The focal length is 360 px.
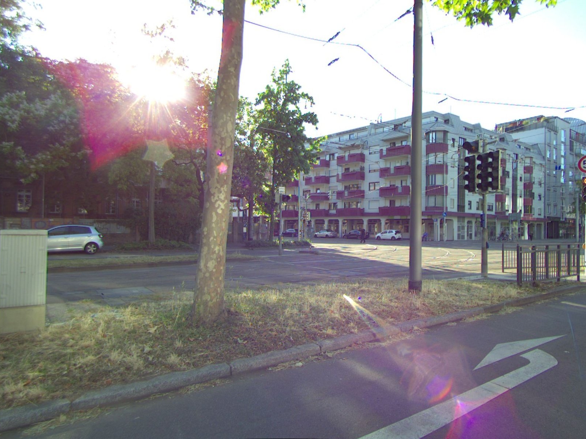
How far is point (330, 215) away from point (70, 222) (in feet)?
155

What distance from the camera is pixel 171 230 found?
1080 inches

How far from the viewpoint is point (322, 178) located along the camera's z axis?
62.3 m

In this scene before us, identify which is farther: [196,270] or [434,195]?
[434,195]

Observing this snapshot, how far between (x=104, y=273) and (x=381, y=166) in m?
47.5

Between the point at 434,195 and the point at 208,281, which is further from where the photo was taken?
the point at 434,195

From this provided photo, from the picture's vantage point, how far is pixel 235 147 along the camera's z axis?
83.4 feet

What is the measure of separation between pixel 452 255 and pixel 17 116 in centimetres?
2454

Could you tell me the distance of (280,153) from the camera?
2684 cm

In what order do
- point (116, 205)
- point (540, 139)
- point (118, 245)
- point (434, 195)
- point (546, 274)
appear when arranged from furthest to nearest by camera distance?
1. point (540, 139)
2. point (434, 195)
3. point (116, 205)
4. point (118, 245)
5. point (546, 274)

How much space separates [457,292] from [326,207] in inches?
2198

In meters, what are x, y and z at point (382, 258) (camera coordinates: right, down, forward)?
(4.29, 1.76, 17.29)

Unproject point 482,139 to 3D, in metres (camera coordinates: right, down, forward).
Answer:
(5.69, -2.32, 10.98)

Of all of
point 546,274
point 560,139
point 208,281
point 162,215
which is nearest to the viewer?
point 208,281

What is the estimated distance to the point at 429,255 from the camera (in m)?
19.2

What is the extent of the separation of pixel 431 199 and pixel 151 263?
4321 cm

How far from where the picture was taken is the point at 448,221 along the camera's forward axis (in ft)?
171

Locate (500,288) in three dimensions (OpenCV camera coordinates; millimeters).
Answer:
(4289, 1378, 7523)

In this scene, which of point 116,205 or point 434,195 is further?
point 434,195

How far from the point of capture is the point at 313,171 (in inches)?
2583

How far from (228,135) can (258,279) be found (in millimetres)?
6119

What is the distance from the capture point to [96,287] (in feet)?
28.3

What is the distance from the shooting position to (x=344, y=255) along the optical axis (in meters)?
18.5
